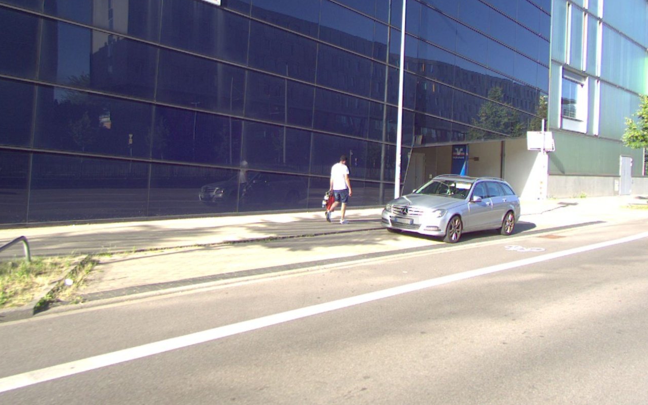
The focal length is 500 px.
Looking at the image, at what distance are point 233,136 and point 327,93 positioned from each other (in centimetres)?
395

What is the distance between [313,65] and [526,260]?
8664 mm

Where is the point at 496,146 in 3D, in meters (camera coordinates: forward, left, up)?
(30.37, -9.84, 3.15)

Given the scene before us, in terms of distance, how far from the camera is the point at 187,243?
9.25 meters

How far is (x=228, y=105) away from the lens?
519 inches

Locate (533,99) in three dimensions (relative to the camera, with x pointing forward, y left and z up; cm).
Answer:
(2671, -1047, 503)

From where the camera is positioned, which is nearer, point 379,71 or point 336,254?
point 336,254

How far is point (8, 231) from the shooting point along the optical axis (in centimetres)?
913

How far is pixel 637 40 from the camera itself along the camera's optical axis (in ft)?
126

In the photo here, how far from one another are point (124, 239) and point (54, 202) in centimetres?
235

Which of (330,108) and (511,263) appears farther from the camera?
(330,108)

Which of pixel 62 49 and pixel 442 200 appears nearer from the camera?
pixel 62 49

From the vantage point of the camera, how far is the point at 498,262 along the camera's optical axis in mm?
9131

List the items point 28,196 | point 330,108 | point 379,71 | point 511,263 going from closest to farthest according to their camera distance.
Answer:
point 511,263
point 28,196
point 330,108
point 379,71

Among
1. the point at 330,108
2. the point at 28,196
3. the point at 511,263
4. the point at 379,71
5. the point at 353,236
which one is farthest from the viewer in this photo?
the point at 379,71

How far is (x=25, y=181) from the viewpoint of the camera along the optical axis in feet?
31.7

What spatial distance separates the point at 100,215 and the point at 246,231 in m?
3.30

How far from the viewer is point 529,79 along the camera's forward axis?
86.6 feet

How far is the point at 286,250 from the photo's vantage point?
933 cm

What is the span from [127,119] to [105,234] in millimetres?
3017

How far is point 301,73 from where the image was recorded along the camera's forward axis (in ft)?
49.3

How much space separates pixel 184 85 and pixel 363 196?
7616mm

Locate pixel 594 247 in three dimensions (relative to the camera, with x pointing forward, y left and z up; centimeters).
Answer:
(1171, -577, -90)
